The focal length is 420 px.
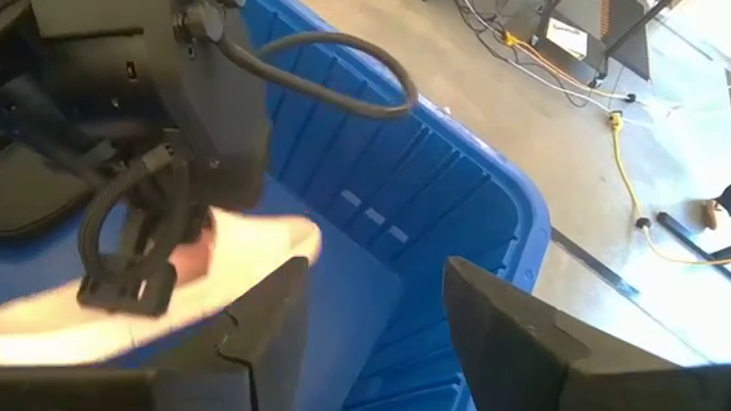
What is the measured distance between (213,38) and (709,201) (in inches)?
126.76

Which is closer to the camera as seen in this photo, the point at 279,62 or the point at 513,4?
the point at 279,62

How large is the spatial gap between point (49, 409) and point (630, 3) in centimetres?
460.3

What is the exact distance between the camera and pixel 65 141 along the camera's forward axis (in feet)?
0.631

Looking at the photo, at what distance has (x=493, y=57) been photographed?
99.61 inches

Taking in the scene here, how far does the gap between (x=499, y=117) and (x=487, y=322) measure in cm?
233.1

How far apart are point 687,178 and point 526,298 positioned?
3.320 metres

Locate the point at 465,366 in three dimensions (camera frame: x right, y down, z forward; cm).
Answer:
(2.2, 3.6, 9.4)

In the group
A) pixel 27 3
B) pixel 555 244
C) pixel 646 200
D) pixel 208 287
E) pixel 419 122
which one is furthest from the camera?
pixel 646 200

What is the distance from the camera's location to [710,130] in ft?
10.538

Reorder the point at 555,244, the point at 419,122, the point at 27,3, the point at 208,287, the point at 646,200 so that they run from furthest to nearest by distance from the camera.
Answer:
the point at 646,200 → the point at 555,244 → the point at 419,122 → the point at 208,287 → the point at 27,3

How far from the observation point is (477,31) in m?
2.610

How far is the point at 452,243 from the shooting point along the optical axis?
1.348ft

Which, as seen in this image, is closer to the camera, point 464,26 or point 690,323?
point 690,323

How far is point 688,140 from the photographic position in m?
2.992

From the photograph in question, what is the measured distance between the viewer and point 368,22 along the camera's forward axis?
2.221 m

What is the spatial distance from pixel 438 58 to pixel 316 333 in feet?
7.028

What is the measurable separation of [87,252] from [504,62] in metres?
2.688

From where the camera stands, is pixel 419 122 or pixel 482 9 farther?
pixel 482 9

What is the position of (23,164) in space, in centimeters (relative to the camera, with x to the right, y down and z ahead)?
(-30.5, -3.7, 35.5)

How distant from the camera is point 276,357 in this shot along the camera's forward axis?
7.0 cm

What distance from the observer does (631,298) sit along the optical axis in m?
1.966

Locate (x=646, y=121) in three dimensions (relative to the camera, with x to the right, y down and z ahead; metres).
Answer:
(1.883, -0.566, 2.889)
